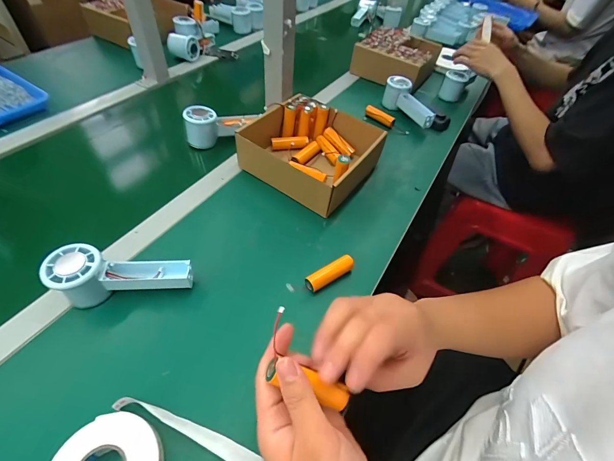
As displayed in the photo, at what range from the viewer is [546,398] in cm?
28.8

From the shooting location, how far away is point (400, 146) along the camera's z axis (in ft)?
2.10

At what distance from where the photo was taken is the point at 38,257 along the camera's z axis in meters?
0.94

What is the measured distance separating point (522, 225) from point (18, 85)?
49.28 inches

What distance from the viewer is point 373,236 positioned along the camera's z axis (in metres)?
0.48

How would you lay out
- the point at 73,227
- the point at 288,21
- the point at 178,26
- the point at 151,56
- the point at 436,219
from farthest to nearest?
the point at 436,219, the point at 73,227, the point at 178,26, the point at 151,56, the point at 288,21

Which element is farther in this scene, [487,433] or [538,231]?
[538,231]

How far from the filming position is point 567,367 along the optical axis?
0.929ft

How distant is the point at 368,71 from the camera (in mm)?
819

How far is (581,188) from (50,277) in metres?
1.08

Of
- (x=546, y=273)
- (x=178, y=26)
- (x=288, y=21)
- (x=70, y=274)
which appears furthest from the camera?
(x=178, y=26)

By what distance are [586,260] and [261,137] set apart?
0.51m

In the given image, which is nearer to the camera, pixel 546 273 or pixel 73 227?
pixel 546 273

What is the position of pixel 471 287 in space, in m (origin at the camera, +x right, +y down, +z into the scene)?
(0.733, 0.254, 1.370)

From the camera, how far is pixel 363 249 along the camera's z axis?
46.6 cm

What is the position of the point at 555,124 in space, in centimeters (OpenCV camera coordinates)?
(49.4, -21.0, 61.0)

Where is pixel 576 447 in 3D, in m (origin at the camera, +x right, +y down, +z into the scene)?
(0.209, 0.168, 0.238)

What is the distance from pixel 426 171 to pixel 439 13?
2.993ft

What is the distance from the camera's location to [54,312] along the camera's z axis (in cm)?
35.9

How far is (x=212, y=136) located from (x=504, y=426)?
1.969ft

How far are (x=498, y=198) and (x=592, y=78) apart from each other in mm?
308

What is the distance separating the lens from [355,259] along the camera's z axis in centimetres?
46.1

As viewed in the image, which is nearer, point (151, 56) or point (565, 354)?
point (565, 354)
